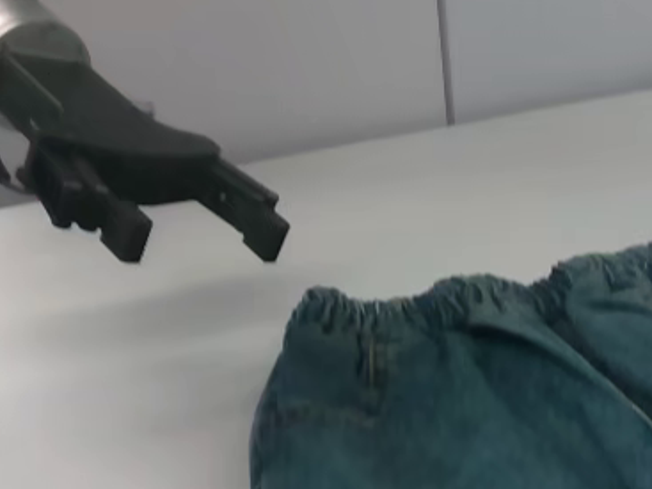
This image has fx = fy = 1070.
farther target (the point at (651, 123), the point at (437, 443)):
the point at (651, 123)
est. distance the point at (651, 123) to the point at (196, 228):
366 millimeters
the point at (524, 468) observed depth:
455 millimeters
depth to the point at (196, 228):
789 millimeters
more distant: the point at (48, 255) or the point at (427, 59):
the point at (427, 59)
